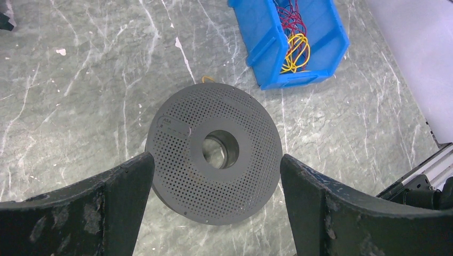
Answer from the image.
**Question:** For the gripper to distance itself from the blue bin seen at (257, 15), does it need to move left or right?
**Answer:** left

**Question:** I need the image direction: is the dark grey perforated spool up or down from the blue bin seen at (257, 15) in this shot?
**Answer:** down

